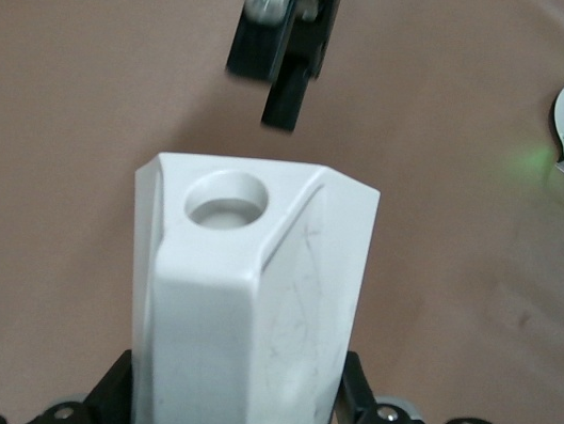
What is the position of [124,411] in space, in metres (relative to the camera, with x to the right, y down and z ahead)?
(-0.053, 0.067, 0.134)

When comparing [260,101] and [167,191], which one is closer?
[167,191]

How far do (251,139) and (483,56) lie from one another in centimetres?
44.1

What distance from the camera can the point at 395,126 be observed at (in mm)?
646

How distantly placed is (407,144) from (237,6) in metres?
0.323

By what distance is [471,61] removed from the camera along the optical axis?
709 millimetres

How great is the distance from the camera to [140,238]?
0.131 m

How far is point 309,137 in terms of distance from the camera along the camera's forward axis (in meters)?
0.599

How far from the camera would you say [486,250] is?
2.207 ft

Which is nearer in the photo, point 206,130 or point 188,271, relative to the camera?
point 188,271

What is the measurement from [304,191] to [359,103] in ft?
1.767

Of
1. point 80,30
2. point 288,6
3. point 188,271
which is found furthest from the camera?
point 80,30

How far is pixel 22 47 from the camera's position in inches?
19.52

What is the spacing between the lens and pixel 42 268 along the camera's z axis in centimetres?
47.3

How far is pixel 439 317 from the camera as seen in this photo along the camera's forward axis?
63.0 cm

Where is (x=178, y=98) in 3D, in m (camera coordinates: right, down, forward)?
(-0.138, -0.150, 0.547)

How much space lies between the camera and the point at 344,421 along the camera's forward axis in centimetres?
13.0

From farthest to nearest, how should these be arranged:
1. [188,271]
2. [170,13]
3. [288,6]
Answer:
[170,13]
[288,6]
[188,271]

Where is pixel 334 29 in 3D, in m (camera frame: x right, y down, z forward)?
(0.078, -0.274, 0.633)

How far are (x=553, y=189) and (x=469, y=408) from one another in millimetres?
399

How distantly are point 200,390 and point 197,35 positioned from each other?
0.545 meters

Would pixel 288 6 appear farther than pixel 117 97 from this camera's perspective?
No

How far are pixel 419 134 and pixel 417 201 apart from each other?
0.350 feet
